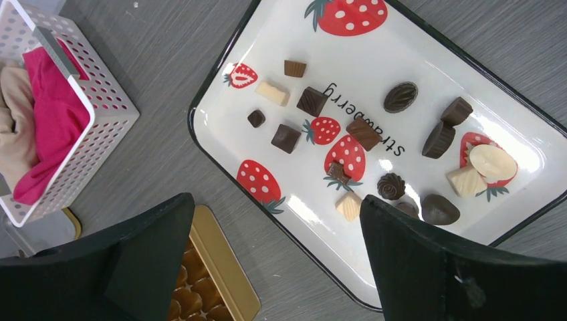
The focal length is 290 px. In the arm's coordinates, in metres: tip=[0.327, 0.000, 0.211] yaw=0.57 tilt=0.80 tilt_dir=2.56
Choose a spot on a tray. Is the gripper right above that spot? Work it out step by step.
Tray: pixel (361, 63)
Going straight down, the gripper lands at: (344, 155)
Gap right in the image ≈ 0.016 m
Gap up in the image ≈ 0.097 m
Image right, in the arm's axes = (cos(yaw), sin(yaw)) = (cos(0.57), sin(0.57)) = (0.842, 0.540)
Image up, in the arm's axes = (-sin(yaw), cos(yaw)) = (-0.540, 0.842)
Move = gap right * image right + gap up * image up = 0.016 * (0.842, 0.540) + 0.097 * (-0.540, 0.842) = (-0.039, 0.090) m
Target = tip + move = (0.327, 0.000) + (-0.039, 0.090) = (0.288, 0.090) m
Length of the move = sqrt((-0.039)^2 + 0.090^2) = 0.098 m
Lined up (within 0.02 m)? 0.098 >= 0.02, so no
